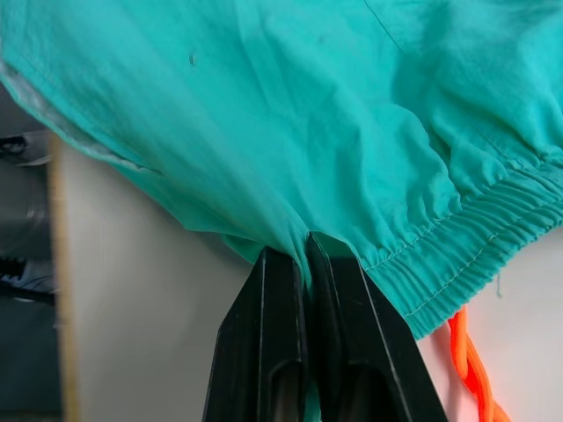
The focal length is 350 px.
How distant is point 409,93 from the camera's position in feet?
0.454

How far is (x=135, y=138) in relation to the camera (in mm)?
98

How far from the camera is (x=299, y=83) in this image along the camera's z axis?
0.126 metres

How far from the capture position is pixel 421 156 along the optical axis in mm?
122

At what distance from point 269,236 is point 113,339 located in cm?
7.6

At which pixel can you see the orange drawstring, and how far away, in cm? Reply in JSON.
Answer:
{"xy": [471, 366], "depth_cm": 11.7}

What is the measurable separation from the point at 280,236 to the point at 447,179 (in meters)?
0.071

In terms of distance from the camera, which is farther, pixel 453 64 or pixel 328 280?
pixel 453 64

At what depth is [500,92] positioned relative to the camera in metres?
0.127

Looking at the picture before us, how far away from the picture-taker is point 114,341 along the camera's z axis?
0.384ft

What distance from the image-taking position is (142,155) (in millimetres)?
102

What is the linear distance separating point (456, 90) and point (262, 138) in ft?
0.257

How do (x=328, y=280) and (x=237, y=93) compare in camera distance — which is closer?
(x=328, y=280)

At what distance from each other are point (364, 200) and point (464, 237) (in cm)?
3.4

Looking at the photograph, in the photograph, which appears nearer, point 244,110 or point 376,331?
point 376,331

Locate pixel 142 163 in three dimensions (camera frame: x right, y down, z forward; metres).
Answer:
(-0.042, -0.014, 0.104)

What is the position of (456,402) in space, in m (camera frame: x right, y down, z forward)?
(0.061, 0.068, 0.120)

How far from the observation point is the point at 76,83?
93 mm
